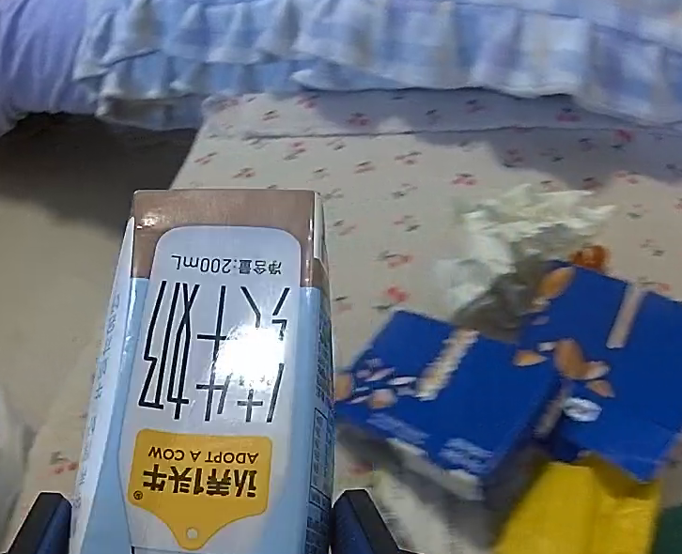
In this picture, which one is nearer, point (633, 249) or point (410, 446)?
point (410, 446)

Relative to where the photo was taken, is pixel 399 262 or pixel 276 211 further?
pixel 399 262

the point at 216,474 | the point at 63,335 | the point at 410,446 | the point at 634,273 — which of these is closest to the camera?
the point at 216,474

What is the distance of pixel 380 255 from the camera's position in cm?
33.6

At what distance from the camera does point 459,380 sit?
0.23 meters

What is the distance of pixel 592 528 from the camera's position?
7.33 inches

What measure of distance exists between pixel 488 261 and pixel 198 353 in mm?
180

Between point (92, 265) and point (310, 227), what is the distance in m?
0.81

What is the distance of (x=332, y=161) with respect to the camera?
1.311 feet

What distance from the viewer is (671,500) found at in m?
0.22

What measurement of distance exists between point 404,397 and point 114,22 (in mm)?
465

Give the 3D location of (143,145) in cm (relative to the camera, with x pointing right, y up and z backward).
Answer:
(-36.3, 25.8, -103.6)

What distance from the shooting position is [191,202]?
0.14 meters

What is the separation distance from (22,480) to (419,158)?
31.9 centimetres

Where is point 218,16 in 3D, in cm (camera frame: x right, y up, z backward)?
(-9.2, 22.4, -45.0)

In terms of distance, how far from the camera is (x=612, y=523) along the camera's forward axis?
0.607 ft

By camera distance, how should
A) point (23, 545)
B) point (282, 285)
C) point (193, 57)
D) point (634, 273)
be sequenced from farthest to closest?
point (193, 57) → point (634, 273) → point (282, 285) → point (23, 545)

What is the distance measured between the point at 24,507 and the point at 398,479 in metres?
0.19

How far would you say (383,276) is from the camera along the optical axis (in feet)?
1.07

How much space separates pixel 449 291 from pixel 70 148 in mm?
1082

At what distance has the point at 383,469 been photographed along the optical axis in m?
0.24

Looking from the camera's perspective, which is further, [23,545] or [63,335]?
[63,335]

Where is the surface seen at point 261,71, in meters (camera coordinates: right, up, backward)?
(-0.059, 0.173, -0.462)
